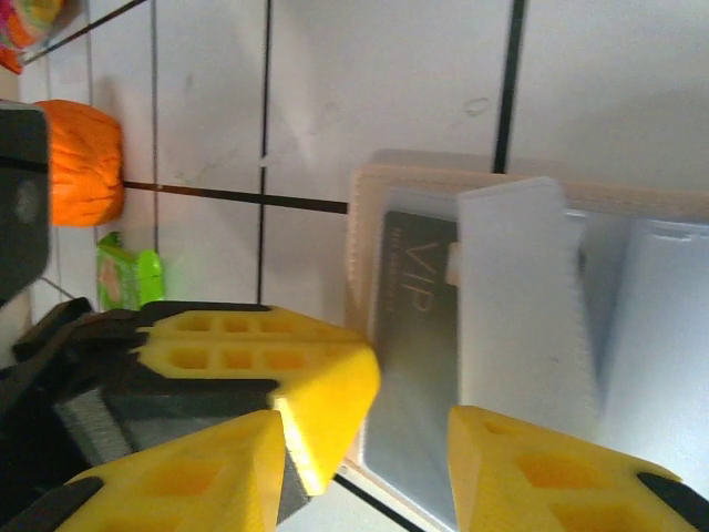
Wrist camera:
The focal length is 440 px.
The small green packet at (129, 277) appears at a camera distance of 9.6in.
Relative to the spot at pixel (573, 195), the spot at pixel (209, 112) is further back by 3.9in.
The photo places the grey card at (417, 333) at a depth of 4.8in.
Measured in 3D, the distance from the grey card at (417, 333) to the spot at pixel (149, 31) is 8.8in.
